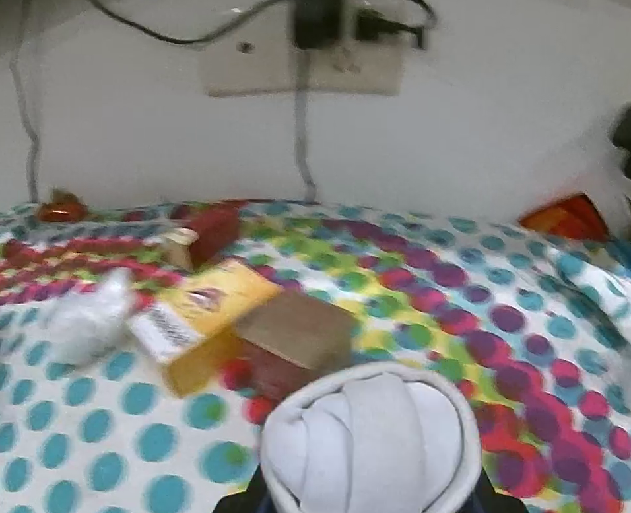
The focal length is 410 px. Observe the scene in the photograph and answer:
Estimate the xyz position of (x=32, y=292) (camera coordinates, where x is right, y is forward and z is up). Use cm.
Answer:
(-27.5, 32.2, -1.5)

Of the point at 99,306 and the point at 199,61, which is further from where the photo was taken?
the point at 199,61

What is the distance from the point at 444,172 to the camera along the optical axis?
36.0 cm

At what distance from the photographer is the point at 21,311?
0.986 ft

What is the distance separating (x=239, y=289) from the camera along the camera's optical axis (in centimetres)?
24.7

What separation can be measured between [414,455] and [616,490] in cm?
16.3

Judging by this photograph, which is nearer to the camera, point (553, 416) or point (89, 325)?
point (553, 416)

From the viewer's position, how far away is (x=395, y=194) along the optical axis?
0.382 m

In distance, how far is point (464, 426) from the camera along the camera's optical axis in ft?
0.292

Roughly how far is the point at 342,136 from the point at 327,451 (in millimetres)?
318

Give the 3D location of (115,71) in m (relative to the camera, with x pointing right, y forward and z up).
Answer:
(-0.208, 0.354, 0.202)

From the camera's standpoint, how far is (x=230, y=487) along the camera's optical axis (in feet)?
0.555

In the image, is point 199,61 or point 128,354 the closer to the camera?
point 128,354

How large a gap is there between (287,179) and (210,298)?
0.187m

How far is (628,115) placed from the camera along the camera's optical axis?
0.846 ft

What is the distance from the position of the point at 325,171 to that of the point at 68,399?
0.290 metres

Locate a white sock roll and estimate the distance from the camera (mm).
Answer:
[370, 469], 79 mm

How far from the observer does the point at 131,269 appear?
13.07 inches
